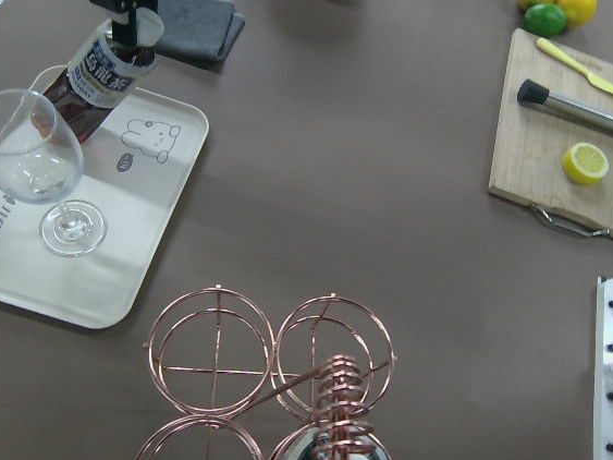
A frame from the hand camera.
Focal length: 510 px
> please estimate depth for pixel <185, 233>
Close to 0.593m.
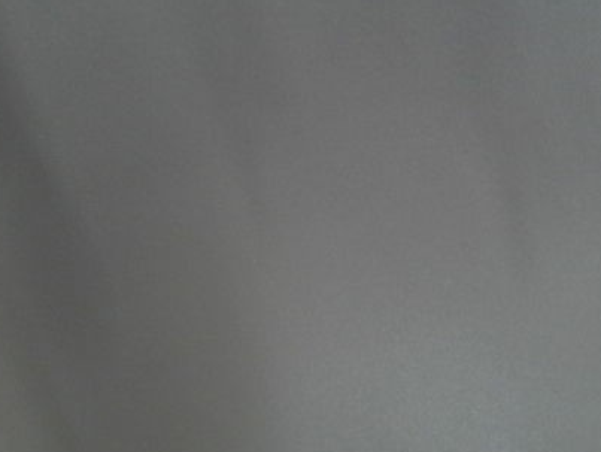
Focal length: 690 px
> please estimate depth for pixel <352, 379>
Close to 0.281m.
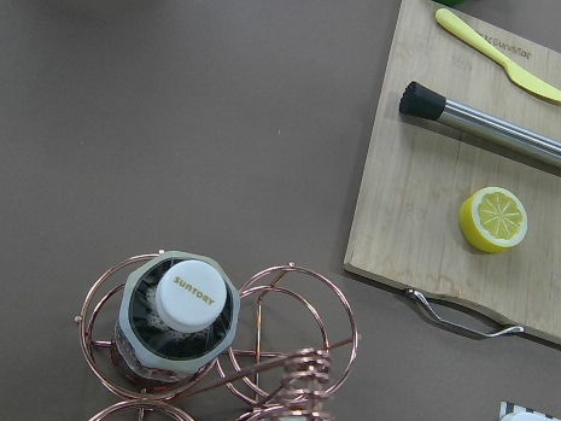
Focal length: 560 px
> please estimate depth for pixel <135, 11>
Close to 0.542m.
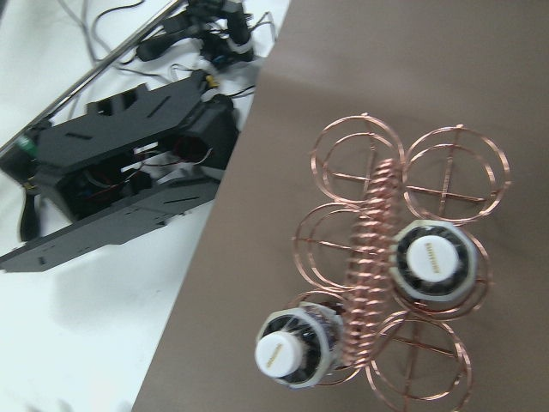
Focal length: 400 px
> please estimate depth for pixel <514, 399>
Close to 0.420m.
